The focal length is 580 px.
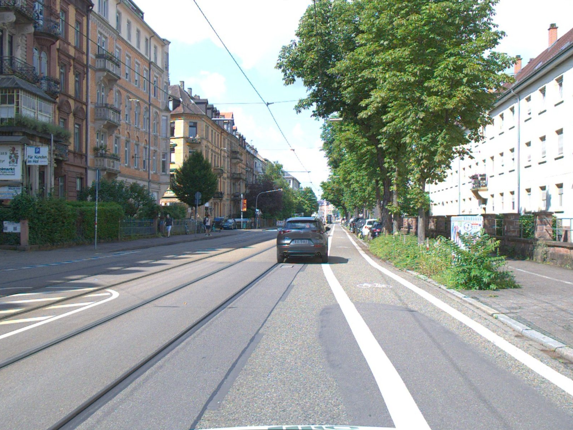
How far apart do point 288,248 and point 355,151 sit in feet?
74.1

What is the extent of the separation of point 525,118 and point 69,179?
3226cm

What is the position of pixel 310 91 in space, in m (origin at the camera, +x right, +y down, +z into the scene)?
(1.36, -6.62, 32.46)

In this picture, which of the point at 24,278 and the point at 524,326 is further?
the point at 24,278

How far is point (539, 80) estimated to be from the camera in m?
37.0

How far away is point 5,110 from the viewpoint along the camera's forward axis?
31.6 metres

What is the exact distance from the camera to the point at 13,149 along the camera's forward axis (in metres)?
24.9

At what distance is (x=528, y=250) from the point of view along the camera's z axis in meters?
20.8

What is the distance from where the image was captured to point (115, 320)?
344 inches

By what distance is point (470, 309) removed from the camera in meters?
10.1

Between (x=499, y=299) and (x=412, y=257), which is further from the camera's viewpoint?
(x=412, y=257)

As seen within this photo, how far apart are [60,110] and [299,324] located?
36.2 meters

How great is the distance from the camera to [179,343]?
7.27 meters

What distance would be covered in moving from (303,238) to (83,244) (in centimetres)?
1563

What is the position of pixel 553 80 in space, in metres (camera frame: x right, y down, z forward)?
(15.98, -7.67, 34.67)

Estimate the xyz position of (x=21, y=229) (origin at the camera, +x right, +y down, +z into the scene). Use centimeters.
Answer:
(-1124, 56, 2443)

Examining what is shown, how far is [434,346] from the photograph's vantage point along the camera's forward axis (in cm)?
691

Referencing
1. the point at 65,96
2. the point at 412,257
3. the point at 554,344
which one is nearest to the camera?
the point at 554,344

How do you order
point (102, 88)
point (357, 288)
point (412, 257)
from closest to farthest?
point (357, 288), point (412, 257), point (102, 88)

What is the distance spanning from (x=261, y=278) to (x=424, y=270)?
4.56 metres

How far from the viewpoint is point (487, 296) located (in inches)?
457

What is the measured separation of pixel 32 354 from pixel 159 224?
39737 millimetres

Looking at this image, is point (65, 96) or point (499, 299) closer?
point (499, 299)
